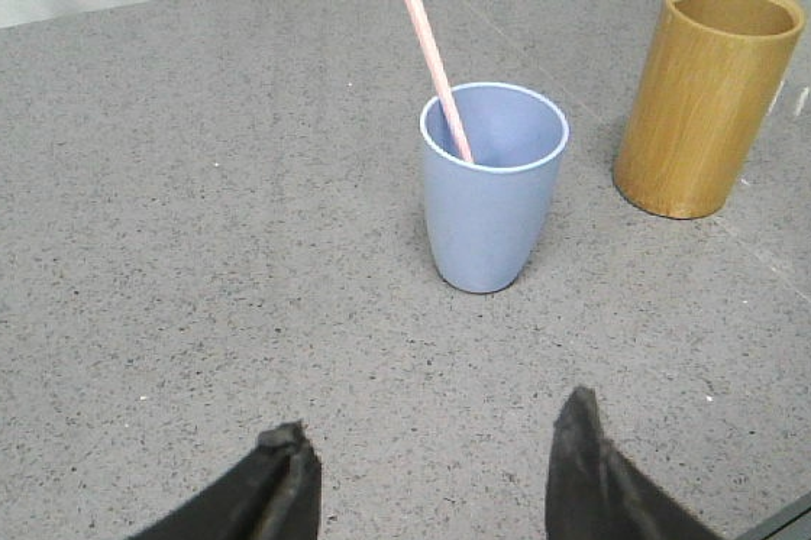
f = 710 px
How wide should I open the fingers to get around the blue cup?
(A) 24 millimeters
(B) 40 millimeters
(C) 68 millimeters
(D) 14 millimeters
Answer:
C
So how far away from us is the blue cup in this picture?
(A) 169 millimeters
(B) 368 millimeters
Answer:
B
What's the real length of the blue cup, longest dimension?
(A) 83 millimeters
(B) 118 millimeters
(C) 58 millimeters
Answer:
B
